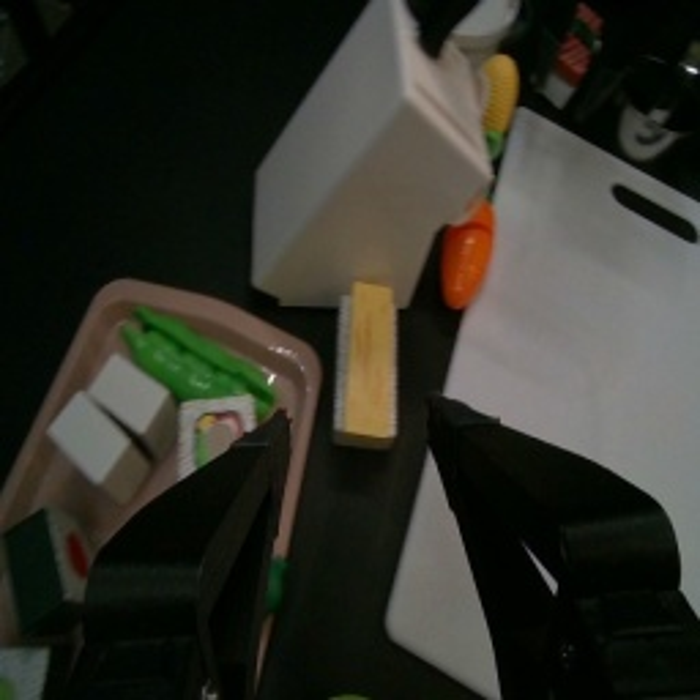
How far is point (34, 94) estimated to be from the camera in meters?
0.343

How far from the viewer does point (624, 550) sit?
7.2 cm

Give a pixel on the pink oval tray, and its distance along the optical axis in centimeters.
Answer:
(66, 356), 25.4 centimeters

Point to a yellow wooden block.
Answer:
(367, 362)

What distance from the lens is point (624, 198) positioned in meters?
0.393

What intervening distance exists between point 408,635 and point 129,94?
0.375m

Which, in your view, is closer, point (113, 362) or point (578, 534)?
point (578, 534)

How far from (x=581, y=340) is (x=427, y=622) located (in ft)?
0.664

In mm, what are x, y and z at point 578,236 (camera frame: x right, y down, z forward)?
(197, -76, 370)

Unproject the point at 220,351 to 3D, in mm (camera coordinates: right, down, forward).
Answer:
(-82, -1, 268)

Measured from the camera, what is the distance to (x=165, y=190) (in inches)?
12.84

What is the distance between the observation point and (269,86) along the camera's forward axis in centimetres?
37.9

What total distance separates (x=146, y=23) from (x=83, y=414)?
307 millimetres

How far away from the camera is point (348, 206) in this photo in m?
0.233

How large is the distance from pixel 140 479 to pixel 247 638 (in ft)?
0.548

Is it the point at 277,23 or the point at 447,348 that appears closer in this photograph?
the point at 447,348

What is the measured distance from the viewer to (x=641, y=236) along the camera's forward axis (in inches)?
14.99

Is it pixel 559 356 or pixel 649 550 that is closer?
pixel 649 550

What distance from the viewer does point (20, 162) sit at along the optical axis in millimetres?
320
